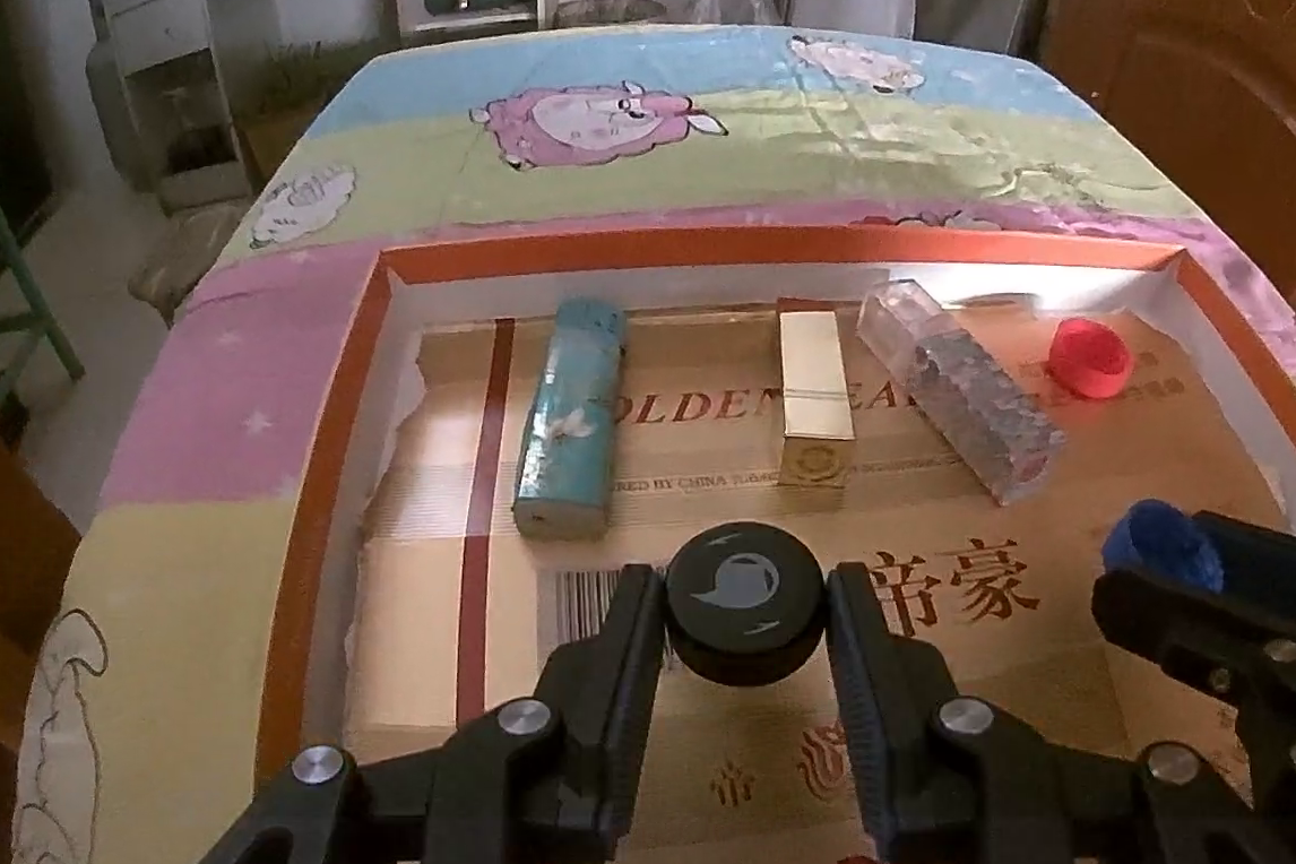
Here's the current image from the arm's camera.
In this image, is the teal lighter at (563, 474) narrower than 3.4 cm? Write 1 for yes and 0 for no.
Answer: 1
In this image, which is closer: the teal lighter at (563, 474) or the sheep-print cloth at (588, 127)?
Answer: the teal lighter
